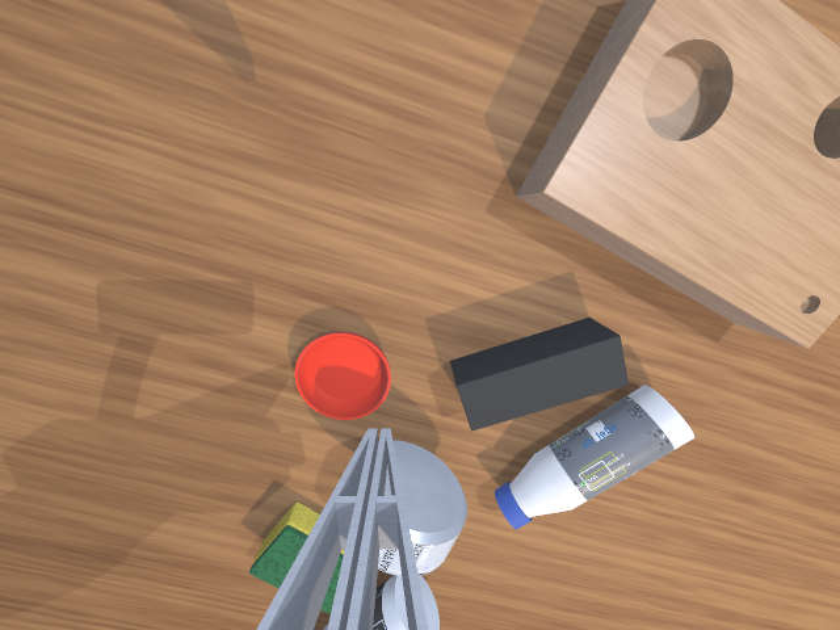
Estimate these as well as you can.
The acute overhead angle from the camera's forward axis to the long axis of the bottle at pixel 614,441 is 55°.
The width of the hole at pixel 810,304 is 11 mm.
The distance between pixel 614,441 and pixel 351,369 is 190 mm.
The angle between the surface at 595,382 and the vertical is 90°.
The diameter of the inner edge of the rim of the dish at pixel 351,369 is 63 mm.
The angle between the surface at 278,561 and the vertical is 90°.
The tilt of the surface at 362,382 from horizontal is 0°.
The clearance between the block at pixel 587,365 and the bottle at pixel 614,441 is 28 mm.
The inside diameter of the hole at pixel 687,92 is 42 mm.
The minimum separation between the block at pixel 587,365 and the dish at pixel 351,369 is 43 mm.
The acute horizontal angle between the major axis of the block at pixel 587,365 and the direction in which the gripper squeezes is 18°.
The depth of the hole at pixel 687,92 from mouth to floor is 14 mm.
